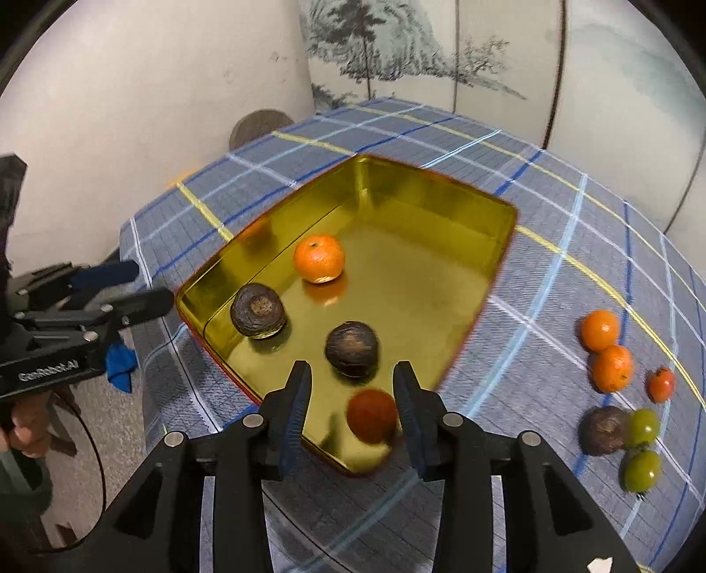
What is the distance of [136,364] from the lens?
0.88 m

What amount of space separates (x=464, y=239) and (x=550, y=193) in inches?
8.23

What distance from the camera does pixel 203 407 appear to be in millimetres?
165

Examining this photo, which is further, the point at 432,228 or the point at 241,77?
the point at 241,77

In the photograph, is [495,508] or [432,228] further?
[432,228]

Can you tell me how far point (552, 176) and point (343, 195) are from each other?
13.91 inches

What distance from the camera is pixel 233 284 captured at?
215mm

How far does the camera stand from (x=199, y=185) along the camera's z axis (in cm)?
37.1

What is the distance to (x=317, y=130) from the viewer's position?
17.66 inches

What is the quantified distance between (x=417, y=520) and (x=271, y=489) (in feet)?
0.29

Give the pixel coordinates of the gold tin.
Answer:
[499, 260]

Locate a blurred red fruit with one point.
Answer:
(372, 415)

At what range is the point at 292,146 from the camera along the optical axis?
408mm

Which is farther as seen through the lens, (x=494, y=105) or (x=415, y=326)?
(x=494, y=105)

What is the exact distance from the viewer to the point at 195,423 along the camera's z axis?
0.515 feet

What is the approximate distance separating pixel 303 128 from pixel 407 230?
1.263 ft

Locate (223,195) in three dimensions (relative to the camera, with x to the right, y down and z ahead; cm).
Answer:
(-17.9, -14.7, 33.5)

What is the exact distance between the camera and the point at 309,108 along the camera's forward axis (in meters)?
1.49

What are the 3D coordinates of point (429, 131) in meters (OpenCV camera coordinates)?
(0.145, -0.311, 0.417)
